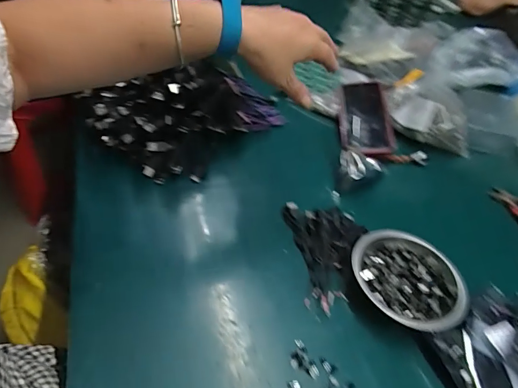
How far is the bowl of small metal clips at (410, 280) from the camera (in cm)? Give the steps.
Edges: (359, 237), (461, 323)
Real size ≈ 16.3 cm
Size in pixels = √((461 − 359)² + (323 − 237)²) = 133 px
Focal length ≈ 370 px
Depth = focal length × real size ÷ size in pixels = 370 × 16.3 ÷ 133 = 45.3 cm
